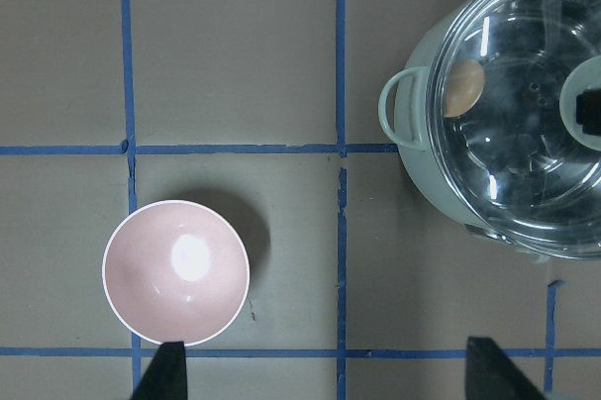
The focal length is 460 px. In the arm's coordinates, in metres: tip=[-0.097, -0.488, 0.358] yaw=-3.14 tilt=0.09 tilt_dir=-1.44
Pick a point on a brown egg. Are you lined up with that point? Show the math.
Brown egg: pixel (465, 83)
Going straight down, the gripper lands at: (304, 229)
Error right in the picture: about 0.155 m
Error up in the picture: about 0.146 m
Picture right, in the arm's axes = (cos(yaw), sin(yaw)) = (cos(-3.14), sin(-3.14)) = (-1.000, -0.002)
Picture up, in the arm's axes = (-sin(yaw), cos(yaw)) = (0.002, -1.000)
Move = error right * picture right + error up * picture up = 0.155 * (-1.000, -0.002) + 0.146 * (0.002, -1.000) = (-0.155, -0.146) m
Goal = tip + move = (-0.097, -0.488) + (-0.155, -0.146) = (-0.252, -0.634) m
Length of the move = sqrt((-0.155)^2 + (-0.146)^2) = 0.213 m
Lined up (within 0.02 m)? 0.213 >= 0.02, so no
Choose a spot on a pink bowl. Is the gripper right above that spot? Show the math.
Pink bowl: pixel (175, 269)
Going straight down, the gripper lands at: (304, 229)
Error right in the picture: about -0.147 m
Error up in the picture: about -0.042 m
Picture right, in the arm's axes = (cos(yaw), sin(yaw)) = (cos(-3.14), sin(-3.14)) = (-1.000, -0.002)
Picture up, in the arm's axes = (-sin(yaw), cos(yaw)) = (0.002, -1.000)
Move = error right * picture right + error up * picture up = -0.147 * (-1.000, -0.002) + (-0.042) * (0.002, -1.000) = (0.147, 0.042) m
Goal = tip + move = (-0.097, -0.488) + (0.147, 0.042) = (0.050, -0.446) m
Length of the move = sqrt(0.147^2 + 0.042^2) = 0.153 m
Lined up (within 0.02 m)? 0.153 >= 0.02, so no
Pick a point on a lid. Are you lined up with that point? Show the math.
Lid: pixel (514, 108)
Going straight down, the gripper lands at: (304, 229)
Error right in the picture: about 0.215 m
Error up in the picture: about 0.126 m
Picture right, in the arm's axes = (cos(yaw), sin(yaw)) = (cos(-3.14), sin(-3.14)) = (-1.000, -0.002)
Picture up, in the arm's axes = (-sin(yaw), cos(yaw)) = (0.002, -1.000)
Move = error right * picture right + error up * picture up = 0.215 * (-1.000, -0.002) + 0.126 * (0.002, -1.000) = (-0.215, -0.126) m
Goal = tip + move = (-0.097, -0.488) + (-0.215, -0.126) = (-0.312, -0.614) m
Length of the move = sqrt((-0.215)^2 + (-0.126)^2) = 0.249 m
Lined up (within 0.02 m)? 0.249 >= 0.02, so no
